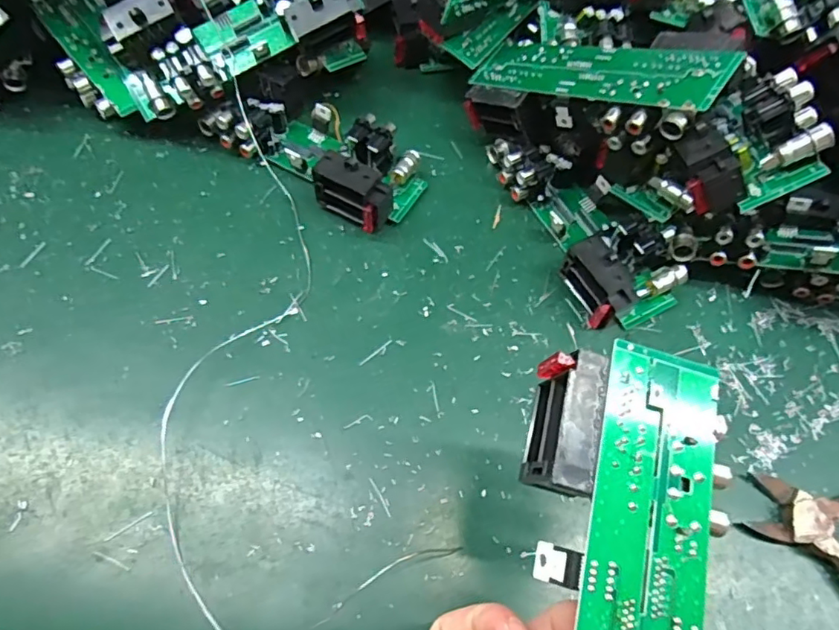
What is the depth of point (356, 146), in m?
0.304
